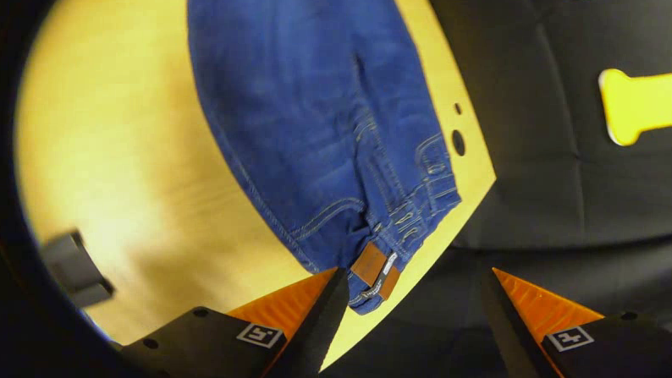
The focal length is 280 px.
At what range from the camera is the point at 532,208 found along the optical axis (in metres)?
0.527

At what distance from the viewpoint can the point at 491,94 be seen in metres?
0.481

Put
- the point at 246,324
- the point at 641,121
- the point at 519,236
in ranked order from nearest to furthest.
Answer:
the point at 246,324 < the point at 641,121 < the point at 519,236

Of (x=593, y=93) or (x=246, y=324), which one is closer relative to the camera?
(x=246, y=324)

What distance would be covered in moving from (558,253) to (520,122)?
0.398m

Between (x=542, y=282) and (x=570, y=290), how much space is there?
77 millimetres

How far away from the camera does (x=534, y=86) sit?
0.395m

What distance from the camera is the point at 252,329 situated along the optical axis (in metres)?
0.082

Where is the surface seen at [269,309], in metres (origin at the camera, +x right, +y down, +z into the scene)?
(-0.033, 0.060, 0.107)

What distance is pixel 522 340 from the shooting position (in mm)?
63

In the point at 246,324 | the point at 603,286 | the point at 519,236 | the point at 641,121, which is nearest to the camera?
the point at 246,324

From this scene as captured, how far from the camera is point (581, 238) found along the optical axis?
0.451m

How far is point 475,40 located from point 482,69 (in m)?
0.079

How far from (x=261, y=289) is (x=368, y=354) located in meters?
0.546

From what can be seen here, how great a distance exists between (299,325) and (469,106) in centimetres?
59.3

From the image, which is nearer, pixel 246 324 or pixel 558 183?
pixel 246 324

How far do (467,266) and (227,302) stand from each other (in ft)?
2.060

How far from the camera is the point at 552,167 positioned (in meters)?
0.452

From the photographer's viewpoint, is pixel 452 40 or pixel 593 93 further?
pixel 452 40

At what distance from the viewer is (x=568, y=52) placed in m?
0.299

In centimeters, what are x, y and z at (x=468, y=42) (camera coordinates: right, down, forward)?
(26.7, -35.7, 44.8)

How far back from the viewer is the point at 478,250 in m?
0.647

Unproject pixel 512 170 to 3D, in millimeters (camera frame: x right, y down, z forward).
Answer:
(405, -39, 531)
